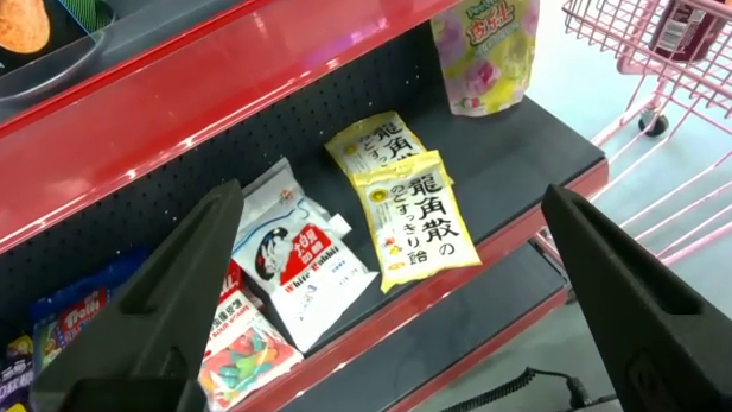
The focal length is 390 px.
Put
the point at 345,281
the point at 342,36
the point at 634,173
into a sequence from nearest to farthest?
1. the point at 342,36
2. the point at 345,281
3. the point at 634,173

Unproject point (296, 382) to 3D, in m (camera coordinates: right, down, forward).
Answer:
(-0.089, 0.225, 0.493)

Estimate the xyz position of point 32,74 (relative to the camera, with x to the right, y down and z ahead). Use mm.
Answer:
(-122, -48, 145)

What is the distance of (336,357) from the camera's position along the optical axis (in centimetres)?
50.7

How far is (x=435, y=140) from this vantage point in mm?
632

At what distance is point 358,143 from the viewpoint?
0.63 meters

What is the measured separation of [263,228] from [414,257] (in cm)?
20.8

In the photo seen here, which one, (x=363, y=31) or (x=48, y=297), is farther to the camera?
(x=48, y=297)

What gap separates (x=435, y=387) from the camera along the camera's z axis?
0.83 meters

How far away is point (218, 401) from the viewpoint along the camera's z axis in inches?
18.49

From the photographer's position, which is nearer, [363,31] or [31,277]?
[363,31]

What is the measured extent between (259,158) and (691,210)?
1054mm

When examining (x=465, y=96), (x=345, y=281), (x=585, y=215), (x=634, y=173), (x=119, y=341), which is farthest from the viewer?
(x=634, y=173)

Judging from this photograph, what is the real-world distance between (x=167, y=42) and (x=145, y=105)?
1.06 inches

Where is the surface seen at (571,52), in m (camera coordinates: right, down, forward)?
(0.680, -0.507, 1.309)

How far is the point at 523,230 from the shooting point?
1.815 feet

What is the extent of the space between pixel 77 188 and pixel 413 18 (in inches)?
6.61

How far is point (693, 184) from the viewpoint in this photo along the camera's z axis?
1022mm

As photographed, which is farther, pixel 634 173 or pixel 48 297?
pixel 634 173

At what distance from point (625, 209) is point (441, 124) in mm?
681

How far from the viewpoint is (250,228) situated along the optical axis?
0.54 meters

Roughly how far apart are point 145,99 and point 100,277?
520mm

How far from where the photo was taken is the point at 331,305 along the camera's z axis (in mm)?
501
